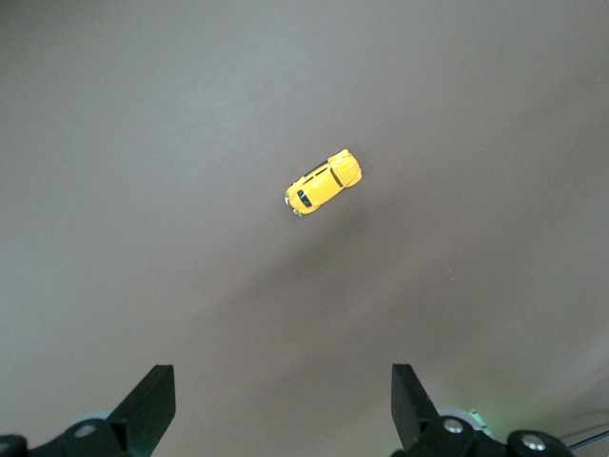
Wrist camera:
(1) Checking: how far is the spot at (217,184) from my camera right now, in cm? Answer in a sentence.
Solution: The camera is separated from the spot at (217,184) by 49.6 cm.
(2) please estimate depth for the spot at (241,141)
In cm, please. Answer in a sentence.
Solution: Judging by eye, the spot at (241,141) is 48.7 cm from the camera.
(3) So how far is the spot at (140,226) from the spot at (78,204), in cm? Answer in a sentence.
Solution: The straight-line distance between the spot at (140,226) and the spot at (78,204) is 8.2 cm.
(4) How far from the camera would you say the spot at (78,204) is, in cm? Answer in a sentence.
Solution: The distance from the camera to the spot at (78,204) is 48.2 cm.
(5) Hey, which is nearer the camera, the spot at (400,19) or the spot at (508,205)? Answer in a sentence.
Solution: Of the spot at (400,19) and the spot at (508,205), the camera is closer to the spot at (400,19).
